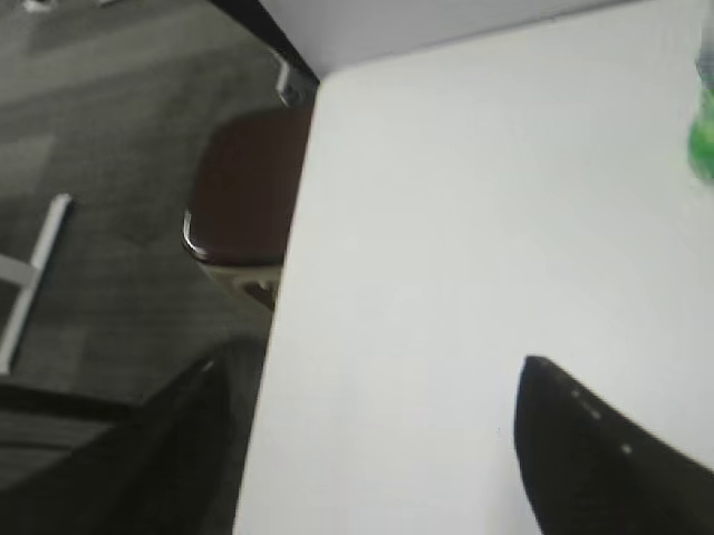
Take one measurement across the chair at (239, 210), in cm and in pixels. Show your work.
Real span ≈ 29.1 cm
Edge pixels: (225, 280), (259, 112)
Span in the image = sqrt((259 - 225)^2 + (280 - 112)^2) = 171 px
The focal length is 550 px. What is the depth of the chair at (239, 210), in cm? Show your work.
Depth = focal length * real span / span in the image = 550 * 29.1 / 171 = 93.6 cm
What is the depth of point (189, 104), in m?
1.809
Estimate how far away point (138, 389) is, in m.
1.403
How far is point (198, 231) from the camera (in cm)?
88.9
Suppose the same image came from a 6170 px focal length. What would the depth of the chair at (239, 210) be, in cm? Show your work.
Depth = focal length * real span / span in the image = 6170 * 29.1 / 171 = 1050.0 cm
